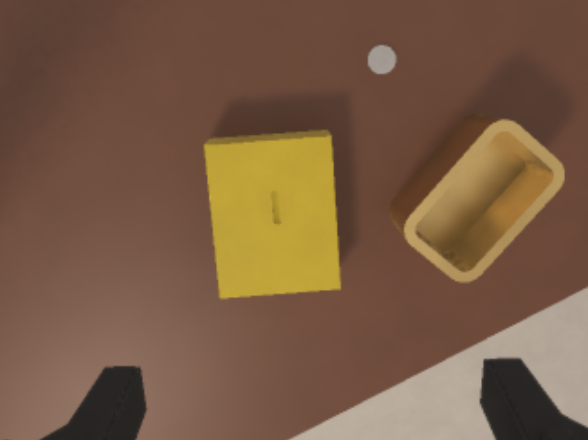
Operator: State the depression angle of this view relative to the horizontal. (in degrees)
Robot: 75 degrees
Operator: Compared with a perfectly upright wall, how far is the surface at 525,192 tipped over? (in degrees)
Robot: 0 degrees
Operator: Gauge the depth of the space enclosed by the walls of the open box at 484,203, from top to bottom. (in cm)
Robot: 4.4 centimeters
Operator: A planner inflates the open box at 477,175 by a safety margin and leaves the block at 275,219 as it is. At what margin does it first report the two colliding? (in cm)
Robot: 4.2 centimeters
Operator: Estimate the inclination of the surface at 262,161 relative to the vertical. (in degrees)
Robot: 90 degrees
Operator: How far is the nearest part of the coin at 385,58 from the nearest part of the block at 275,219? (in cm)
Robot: 5.2 centimeters
